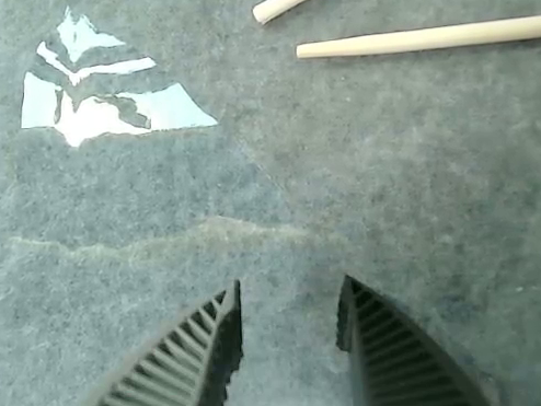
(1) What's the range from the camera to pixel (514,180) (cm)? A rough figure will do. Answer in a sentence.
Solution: Seen from the camera, pixel (514,180) lies at a depth of 13 centimeters.
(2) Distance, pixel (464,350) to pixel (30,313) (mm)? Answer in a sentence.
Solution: Measured in 3D, the distance from pixel (464,350) to pixel (30,313) is 146 millimeters.
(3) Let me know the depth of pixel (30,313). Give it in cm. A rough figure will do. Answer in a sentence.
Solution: In camera coordinates, pixel (30,313) has a depth of 18 centimeters.
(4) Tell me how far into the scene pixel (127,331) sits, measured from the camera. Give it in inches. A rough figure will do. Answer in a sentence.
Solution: Pixel (127,331) is at a depth of 6 inches.
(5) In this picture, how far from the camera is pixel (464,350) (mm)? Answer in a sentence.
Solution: Measured from the camera, pixel (464,350) is 130 millimeters away.
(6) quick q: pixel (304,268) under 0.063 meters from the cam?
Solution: no
